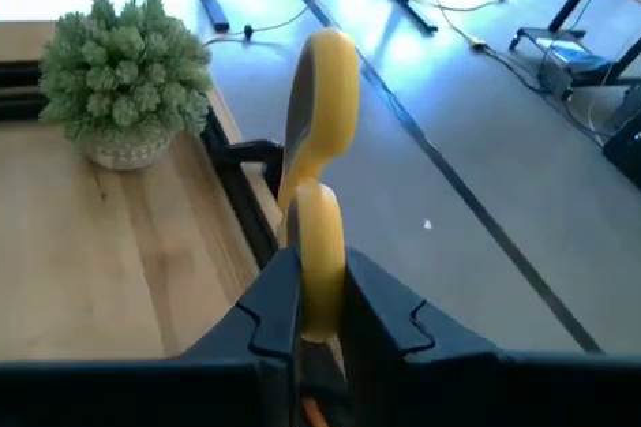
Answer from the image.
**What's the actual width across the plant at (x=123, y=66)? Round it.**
Around 13 cm across.

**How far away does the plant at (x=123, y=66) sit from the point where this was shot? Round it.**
I'd say 34 cm.

